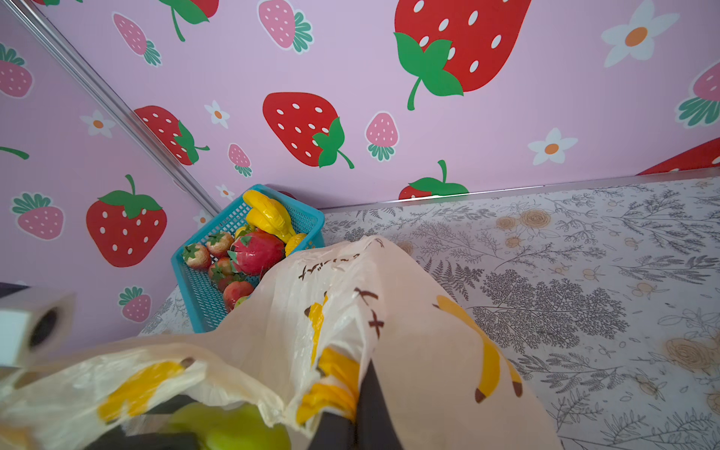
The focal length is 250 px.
Q1. Is pixel (573, 21) more remote from the camera than pixel (554, 206)?
A1. No.

Q2. Is pixel (368, 47) more remote from the camera than pixel (300, 97)?
A2. No.

Q3. Is pixel (318, 360) more remote from the camera than pixel (324, 99)?
A3. No.

Q4. Estimate how far from the lens pixel (129, 19) is. Use m. Tell me briefly.
A4. Roughly 0.501 m from the viewpoint.

